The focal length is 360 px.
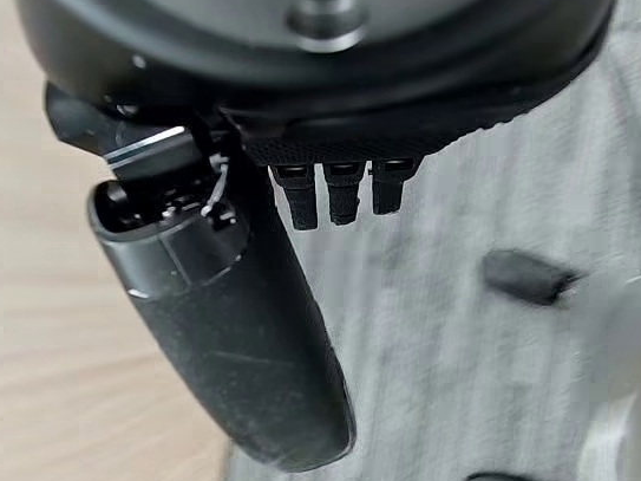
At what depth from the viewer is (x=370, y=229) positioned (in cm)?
62.1

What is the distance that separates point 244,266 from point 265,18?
0.038 meters

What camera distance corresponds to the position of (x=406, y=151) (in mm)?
72

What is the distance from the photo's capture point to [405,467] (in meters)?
0.559

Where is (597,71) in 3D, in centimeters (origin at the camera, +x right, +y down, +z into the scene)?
(37.4, -22.7, 51.3)

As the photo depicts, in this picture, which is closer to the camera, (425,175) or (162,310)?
(162,310)

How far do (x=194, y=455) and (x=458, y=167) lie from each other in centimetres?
65.2

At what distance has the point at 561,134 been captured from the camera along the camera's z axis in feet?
1.719

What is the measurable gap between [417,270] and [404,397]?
8.18 inches

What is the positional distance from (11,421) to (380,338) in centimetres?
48.6

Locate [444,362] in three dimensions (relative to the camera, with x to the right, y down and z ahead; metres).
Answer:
(0.192, 0.190, 0.554)

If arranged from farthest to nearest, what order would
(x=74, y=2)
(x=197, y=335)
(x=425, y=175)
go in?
(x=425, y=175) → (x=197, y=335) → (x=74, y=2)

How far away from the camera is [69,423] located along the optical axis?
0.382 meters

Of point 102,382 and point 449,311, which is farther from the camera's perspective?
point 449,311

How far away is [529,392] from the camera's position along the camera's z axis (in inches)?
20.03

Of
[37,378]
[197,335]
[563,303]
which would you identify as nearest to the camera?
[197,335]

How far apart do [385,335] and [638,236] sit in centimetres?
36.0

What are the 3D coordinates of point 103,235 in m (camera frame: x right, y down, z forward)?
(-0.037, -0.001, 0.060)

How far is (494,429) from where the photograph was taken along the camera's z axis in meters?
0.520

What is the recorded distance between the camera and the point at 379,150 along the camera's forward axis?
70mm

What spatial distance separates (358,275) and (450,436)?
0.935 ft

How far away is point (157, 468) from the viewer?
50.7 cm
